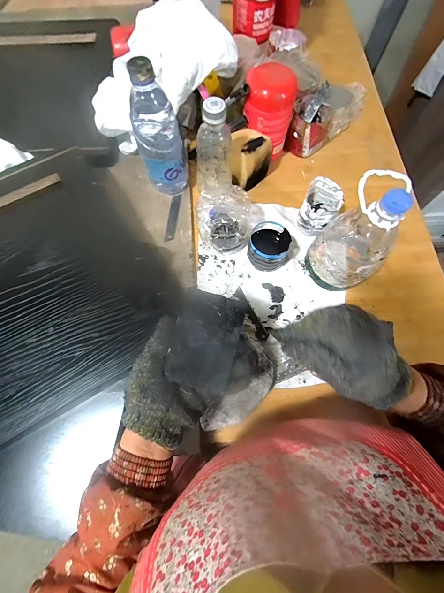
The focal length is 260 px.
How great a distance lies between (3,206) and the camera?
0.430 m

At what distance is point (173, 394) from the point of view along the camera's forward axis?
0.880ft

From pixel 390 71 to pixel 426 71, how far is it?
0.521ft

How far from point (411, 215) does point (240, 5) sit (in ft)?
1.766

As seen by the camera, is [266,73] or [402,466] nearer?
[402,466]

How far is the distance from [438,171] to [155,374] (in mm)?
1315

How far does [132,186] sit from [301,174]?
0.329 m

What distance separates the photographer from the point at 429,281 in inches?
18.16

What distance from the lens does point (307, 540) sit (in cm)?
16.0

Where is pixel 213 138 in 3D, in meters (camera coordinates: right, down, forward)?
(-0.012, -0.231, 0.395)

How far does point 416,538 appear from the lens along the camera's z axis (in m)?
0.166

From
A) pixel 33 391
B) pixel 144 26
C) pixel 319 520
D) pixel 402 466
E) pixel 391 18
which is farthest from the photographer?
pixel 391 18

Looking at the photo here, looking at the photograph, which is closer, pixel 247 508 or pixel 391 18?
pixel 247 508

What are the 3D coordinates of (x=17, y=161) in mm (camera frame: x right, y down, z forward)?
(-353, -232, 466)

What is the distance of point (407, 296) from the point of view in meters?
0.451

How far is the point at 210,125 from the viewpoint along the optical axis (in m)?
0.374

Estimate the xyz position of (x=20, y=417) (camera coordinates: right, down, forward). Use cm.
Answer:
(-24.0, 14.5, 31.3)

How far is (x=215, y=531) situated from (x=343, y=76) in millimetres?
879

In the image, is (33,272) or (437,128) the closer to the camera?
(33,272)

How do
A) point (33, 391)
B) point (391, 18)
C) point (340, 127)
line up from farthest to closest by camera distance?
point (391, 18) > point (340, 127) > point (33, 391)

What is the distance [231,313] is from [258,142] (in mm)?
335

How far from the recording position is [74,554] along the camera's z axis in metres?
0.227

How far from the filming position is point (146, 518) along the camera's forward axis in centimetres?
22.9
